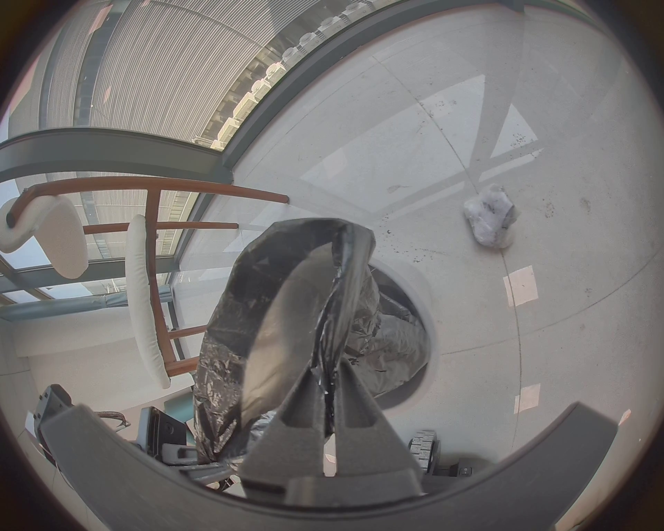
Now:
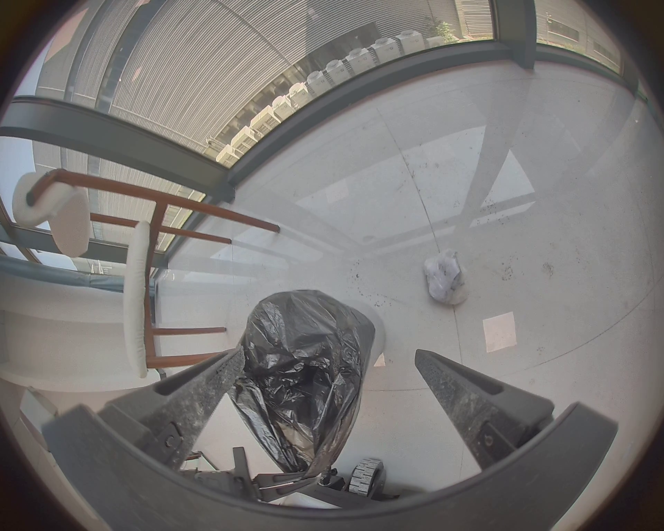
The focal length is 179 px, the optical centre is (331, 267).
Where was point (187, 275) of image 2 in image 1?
[203, 273]
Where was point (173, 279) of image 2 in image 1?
[189, 281]
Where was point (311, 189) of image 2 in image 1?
[318, 150]
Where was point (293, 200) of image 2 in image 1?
[298, 166]
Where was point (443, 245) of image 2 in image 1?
[479, 185]
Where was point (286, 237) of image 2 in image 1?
[298, 208]
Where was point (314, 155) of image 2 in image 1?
[313, 114]
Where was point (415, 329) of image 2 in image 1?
[463, 282]
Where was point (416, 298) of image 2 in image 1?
[460, 247]
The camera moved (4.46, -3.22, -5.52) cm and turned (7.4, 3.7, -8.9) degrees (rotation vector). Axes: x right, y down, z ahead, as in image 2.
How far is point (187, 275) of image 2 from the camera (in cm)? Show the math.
In image 1: (203, 273)
Lens distortion: too large to triangulate
Estimated depth ~ 109.7 cm
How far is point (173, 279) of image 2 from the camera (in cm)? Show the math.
In image 1: (189, 281)
Lens distortion: too large to triangulate
Estimated depth ~ 131.2 cm
